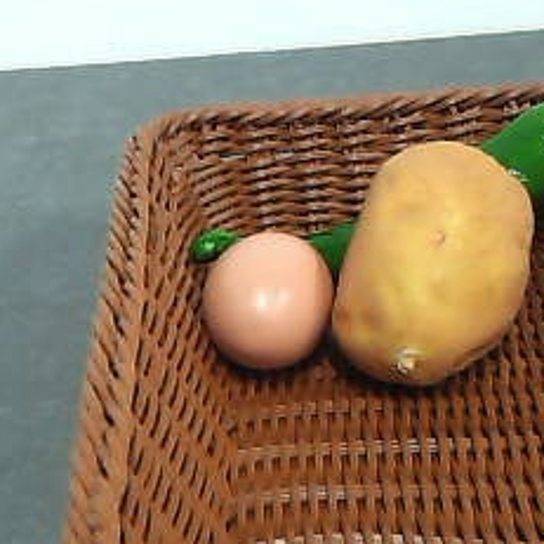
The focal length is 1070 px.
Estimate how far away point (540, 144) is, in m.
0.387
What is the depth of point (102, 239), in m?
0.485
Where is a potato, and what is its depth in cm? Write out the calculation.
Pixel: (441, 253)
Opposite edges: (354, 239), (522, 294)
Span in pixels = √((522 − 354)² + (294 − 239)²) = 177 px
Real span ≈ 5.3 cm
Distance from the camera = focal length × real span / span in pixels = 1070 × 5.3 / 177 = 32.0 cm
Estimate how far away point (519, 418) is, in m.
0.337
